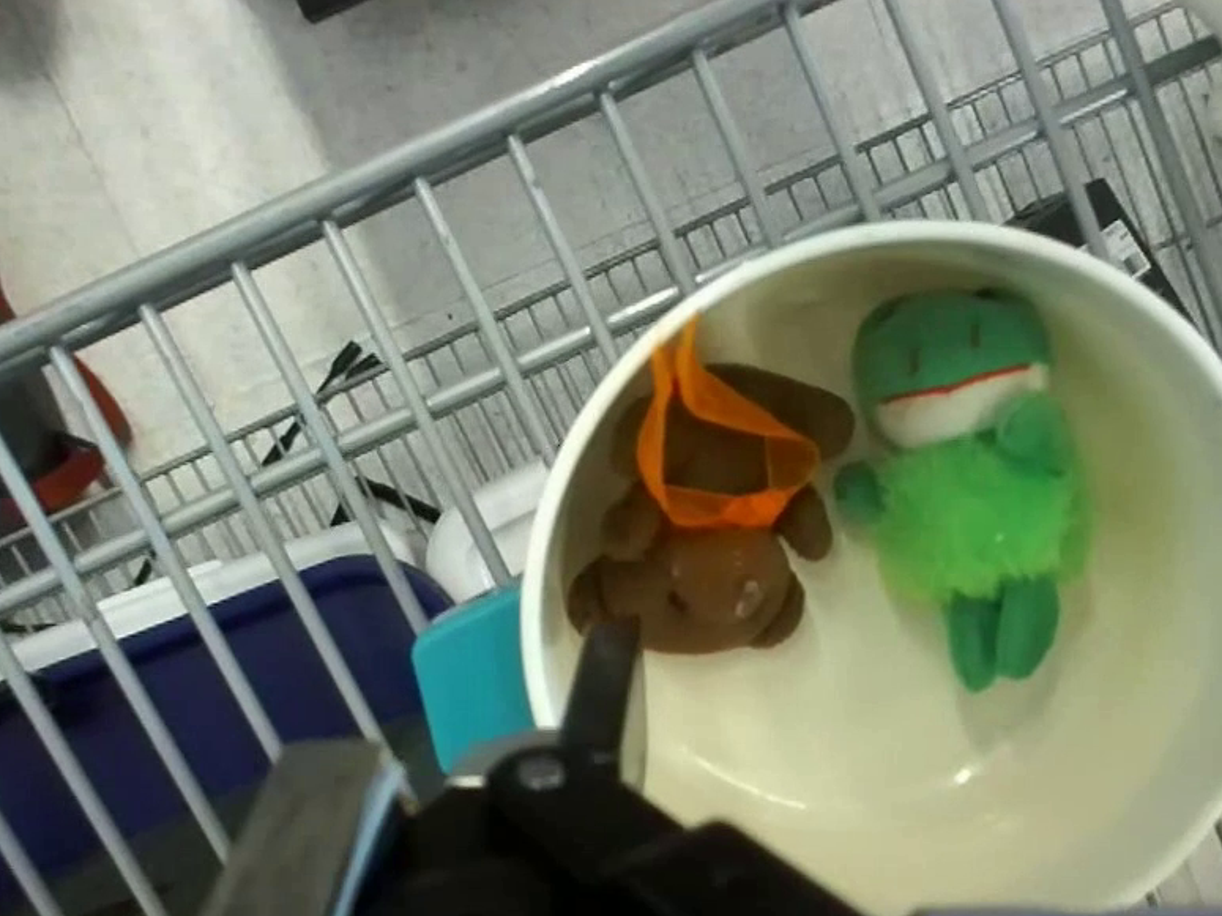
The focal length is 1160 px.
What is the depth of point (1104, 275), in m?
0.173
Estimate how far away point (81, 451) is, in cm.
89.9
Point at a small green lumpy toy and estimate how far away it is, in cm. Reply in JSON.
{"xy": [967, 502], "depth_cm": 20.4}
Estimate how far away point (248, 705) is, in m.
0.241
